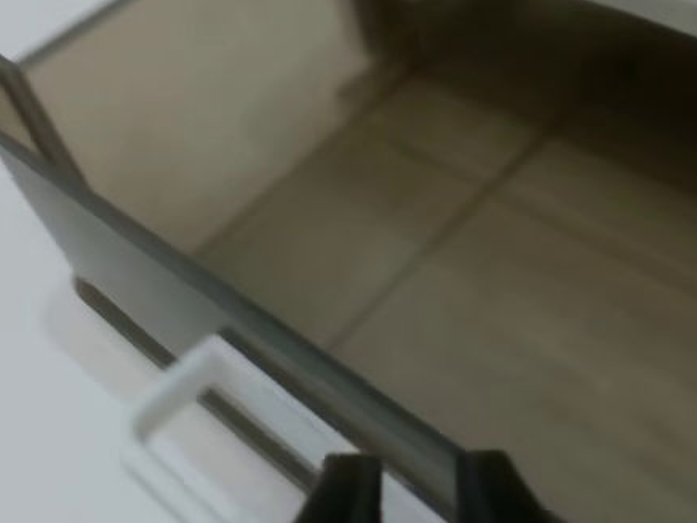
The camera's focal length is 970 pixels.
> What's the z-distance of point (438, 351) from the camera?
About 29.9 centimetres.
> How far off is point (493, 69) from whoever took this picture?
About 38.5 centimetres.
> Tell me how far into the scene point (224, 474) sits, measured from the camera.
About 27.6 centimetres.
